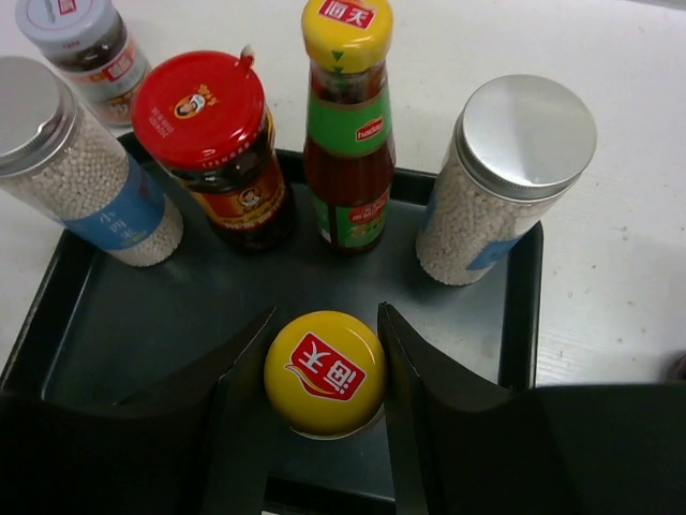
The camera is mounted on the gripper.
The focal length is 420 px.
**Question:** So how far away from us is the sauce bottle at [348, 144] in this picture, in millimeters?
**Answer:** Looks like 193 millimeters.

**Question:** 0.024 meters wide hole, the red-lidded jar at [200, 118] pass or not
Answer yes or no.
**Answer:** No

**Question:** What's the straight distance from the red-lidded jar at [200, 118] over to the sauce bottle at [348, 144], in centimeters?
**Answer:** Close to 7.2 centimeters.

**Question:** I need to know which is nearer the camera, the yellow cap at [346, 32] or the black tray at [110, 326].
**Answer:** the yellow cap

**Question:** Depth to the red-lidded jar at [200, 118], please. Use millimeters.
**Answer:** Its depth is about 200 millimeters.

